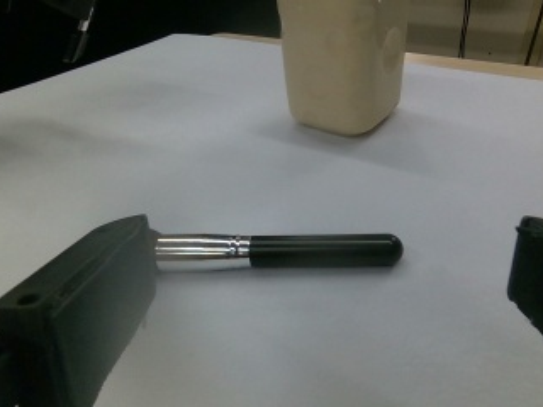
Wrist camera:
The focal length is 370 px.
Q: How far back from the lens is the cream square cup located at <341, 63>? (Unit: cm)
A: 26.0
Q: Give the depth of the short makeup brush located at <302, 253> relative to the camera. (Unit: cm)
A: 19.2
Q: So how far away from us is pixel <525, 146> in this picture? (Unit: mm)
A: 260
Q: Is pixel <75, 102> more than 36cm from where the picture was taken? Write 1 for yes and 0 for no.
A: 1
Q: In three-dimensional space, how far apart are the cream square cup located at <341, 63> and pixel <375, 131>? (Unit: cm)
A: 7.0
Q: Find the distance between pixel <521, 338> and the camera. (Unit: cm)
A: 15.0
